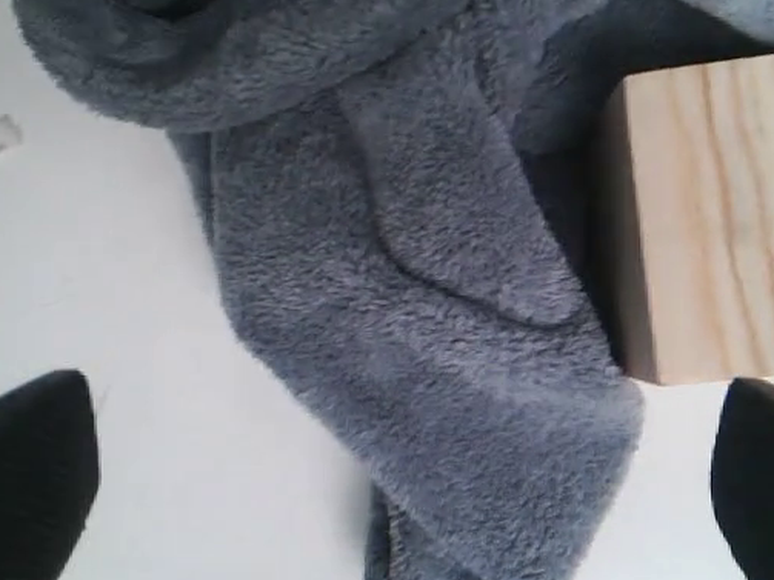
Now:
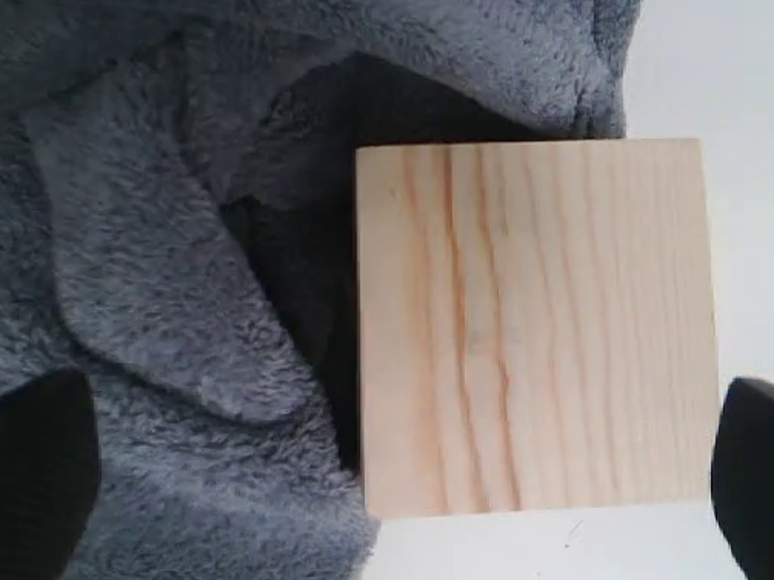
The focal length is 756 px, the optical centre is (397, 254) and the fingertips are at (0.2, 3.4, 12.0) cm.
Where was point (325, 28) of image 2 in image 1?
out of view
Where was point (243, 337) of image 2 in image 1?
[534, 250]
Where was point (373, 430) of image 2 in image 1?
[659, 314]
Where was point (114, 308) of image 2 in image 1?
[435, 230]
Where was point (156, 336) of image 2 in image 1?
[468, 251]
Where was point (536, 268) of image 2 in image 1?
out of view
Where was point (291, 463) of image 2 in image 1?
[578, 355]
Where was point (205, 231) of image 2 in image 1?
[505, 159]
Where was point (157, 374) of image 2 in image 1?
[465, 286]
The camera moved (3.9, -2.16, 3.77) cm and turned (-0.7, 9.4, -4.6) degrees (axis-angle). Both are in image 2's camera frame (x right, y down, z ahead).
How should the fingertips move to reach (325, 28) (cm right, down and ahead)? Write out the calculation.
Same point in image 1: out of view, so can't triangulate
Estimated depth: about 15.2 cm
Right of the camera = (x - centre x) * depth / focal length = (325 - 397) * 15.2 / 756 = -1.4 cm
Down from the camera = (y - centre y) * depth / focal length = (28 - 254) * 15.2 / 756 = -4.5 cm
From the fingertips = (right, down, depth) - fingertips = (-1.4, -4.5, 15.2) - (0.2, 3.4, 12.0) = (-1.6, -7.9, 3.2) cm
Would closing now pinch that exact spot? no
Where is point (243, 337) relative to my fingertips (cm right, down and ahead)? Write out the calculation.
Same point in image 1: (534, 250)
Lens distortion: small
Without the rotation = (534, 250) rotated by (0.7, -9.4, 4.6) degrees = (409, 247)
Shift in x = 409 - 243 = 166 px
Pixels from centre = 409 - 397 = 12 px
Depth = (focal length * move right - pixels from centre * move ahead) / shift = (756 * 3.9 - 12 * 3.77) / 166 = (2948.4 - 45.24) / 166 = 2903.16 / 166 = 17.5 cm
Right of the camera = (x - centre x) * depth / focal length = (243 - 397) * 17.5 / 756 = -3.6 cm
Down from the camera = (y - centre y) * depth / focal length = (337 - 254) * 17.5 / 756 = 1.9 cm
From the fingertips = (right, down, depth) - fingertips = (-3.6, 1.9, 17.5) - (0.2, 3.4, 12.0) = (-3.8, -1.5, 5.5) cm
Would closing now pinch that exact spot? no
